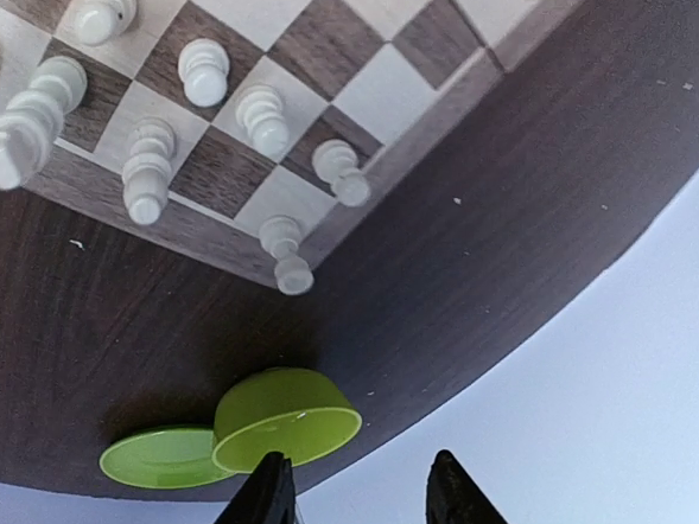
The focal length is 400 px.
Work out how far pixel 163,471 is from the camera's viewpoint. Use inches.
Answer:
13.5 in
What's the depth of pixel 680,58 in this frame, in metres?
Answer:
0.211 m
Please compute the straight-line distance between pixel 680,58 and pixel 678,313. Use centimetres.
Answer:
28.9 cm
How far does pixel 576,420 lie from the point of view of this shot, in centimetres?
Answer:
40.2 cm
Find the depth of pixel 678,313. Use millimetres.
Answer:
355 mm
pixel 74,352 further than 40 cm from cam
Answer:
no
